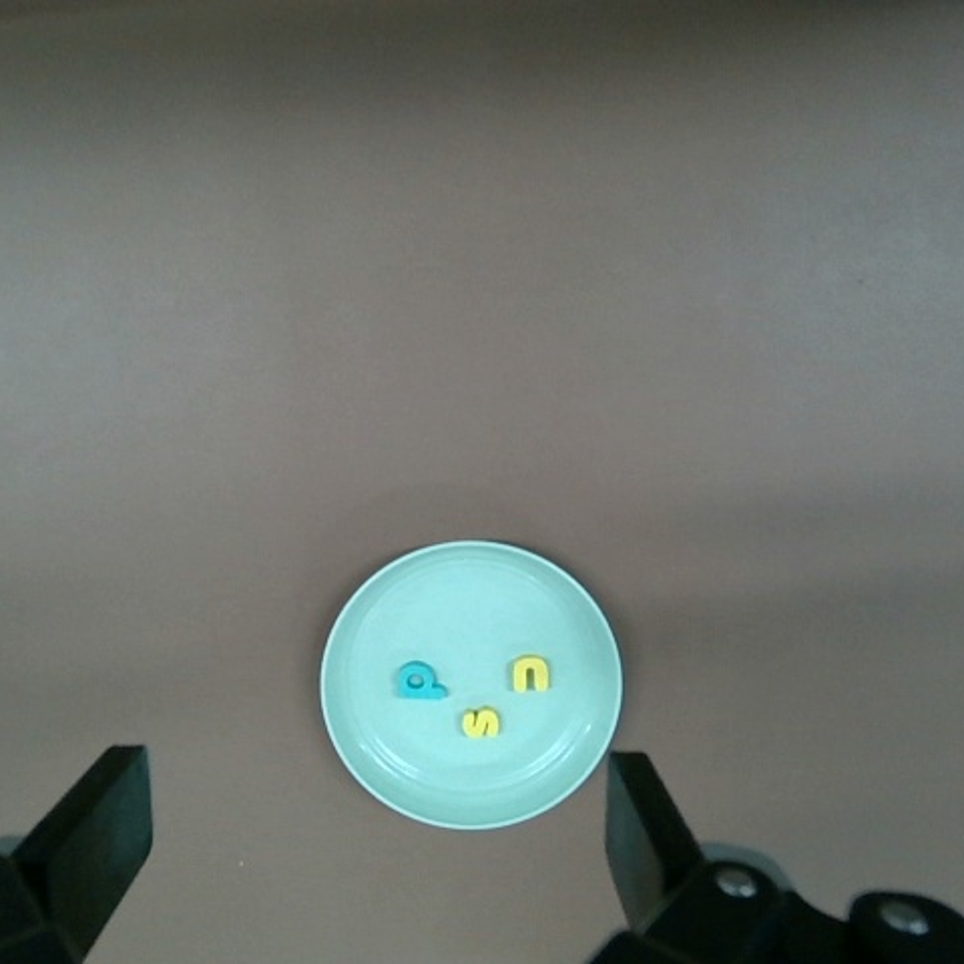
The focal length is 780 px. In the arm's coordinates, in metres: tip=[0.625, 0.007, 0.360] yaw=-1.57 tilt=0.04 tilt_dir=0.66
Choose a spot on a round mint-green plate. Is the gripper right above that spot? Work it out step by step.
Round mint-green plate: at (464, 744)
Spot straight below the gripper: (429, 529)
Gap right in the image ≈ 0.022 m
Gap up in the image ≈ -0.150 m
Image right, in the arm's axes = (cos(yaw), sin(yaw)) = (cos(-1.57), sin(-1.57)) = (0.001, -1.000)
Image up, in the arm's axes = (-sin(yaw), cos(yaw)) = (1.000, 0.001)
Move = gap right × image right + gap up × image up = 0.022 × (0.001, -1.000) + (-0.150) × (1.000, 0.001) = (-0.150, -0.022) m
Goal = tip + move = (0.625, 0.007) + (-0.150, -0.022) = (0.475, -0.015) m
Length of the move = √((-0.150)² + (-0.022)²) = 0.152 m
Lined up (within 0.02 m)? 0.152 ≥ 0.02, so no
